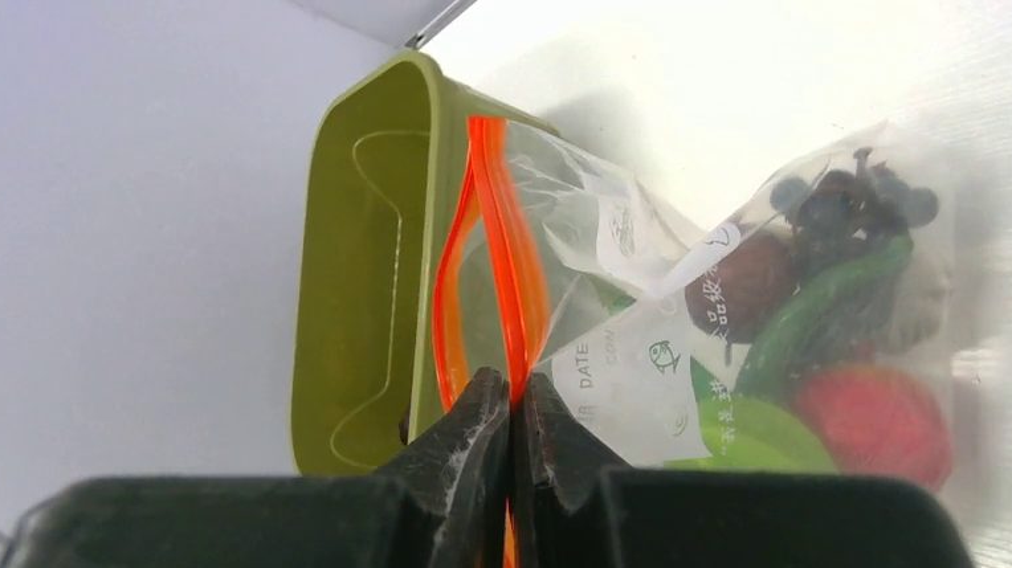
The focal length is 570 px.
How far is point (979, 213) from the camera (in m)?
0.286
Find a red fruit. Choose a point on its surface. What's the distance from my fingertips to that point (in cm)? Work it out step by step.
Where the fingertips would meet: at (511, 385), depth ≈ 14.9 cm
Red fruit: at (866, 407), depth ≈ 29.7 cm
Ahead = object depth - fingertip depth = 29.7 - 14.9 = 14.8 cm
Right of the fingertips ≈ 18.3 cm
Down from the fingertips ≈ 3.0 cm
Distance = sqrt(ahead^2 + right^2 + down^2) = sqrt(14.8^2 + 18.3^2 + 3.0^2) = 23.7 cm
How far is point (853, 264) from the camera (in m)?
0.300
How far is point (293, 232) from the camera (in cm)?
73.7
